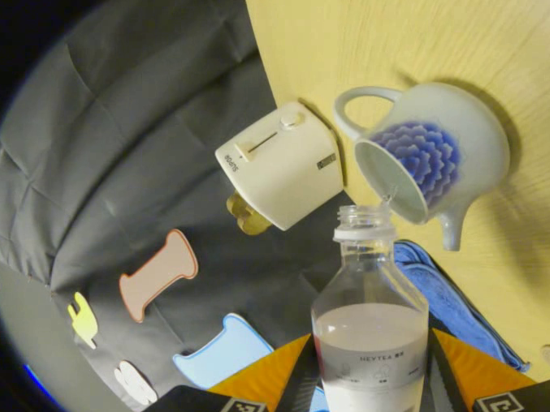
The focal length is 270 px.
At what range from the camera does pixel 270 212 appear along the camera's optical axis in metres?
0.387

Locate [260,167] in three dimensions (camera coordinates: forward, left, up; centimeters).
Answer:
(34.7, 2.1, 5.8)

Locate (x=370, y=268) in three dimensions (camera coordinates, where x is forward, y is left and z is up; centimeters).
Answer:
(11.5, -4.5, -3.5)

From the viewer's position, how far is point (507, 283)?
17.5 cm

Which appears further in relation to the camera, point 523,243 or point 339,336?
point 523,243

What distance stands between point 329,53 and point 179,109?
0.358 meters

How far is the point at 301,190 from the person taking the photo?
1.325ft

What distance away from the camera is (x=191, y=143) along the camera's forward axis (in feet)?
1.584

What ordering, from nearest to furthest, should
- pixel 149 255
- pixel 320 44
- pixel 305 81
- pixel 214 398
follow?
pixel 214 398
pixel 320 44
pixel 305 81
pixel 149 255

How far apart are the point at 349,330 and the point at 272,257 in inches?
18.93

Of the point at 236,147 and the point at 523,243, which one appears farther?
the point at 236,147

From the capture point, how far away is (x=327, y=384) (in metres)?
0.105

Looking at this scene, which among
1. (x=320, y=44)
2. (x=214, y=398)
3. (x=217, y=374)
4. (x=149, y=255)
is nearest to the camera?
(x=214, y=398)

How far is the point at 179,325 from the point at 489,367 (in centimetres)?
70.0

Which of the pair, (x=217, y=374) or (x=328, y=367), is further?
(x=217, y=374)

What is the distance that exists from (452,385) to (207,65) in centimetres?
61.9

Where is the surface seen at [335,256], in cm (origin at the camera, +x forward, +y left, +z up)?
(53.9, -12.7, -12.5)

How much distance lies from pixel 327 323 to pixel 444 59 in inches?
7.00

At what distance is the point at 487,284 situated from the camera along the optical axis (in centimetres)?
21.4

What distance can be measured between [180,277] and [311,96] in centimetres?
55.9

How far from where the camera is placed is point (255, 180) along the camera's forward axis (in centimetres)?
34.7

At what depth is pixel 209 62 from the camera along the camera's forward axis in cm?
46.3

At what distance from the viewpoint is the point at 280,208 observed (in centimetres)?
39.8
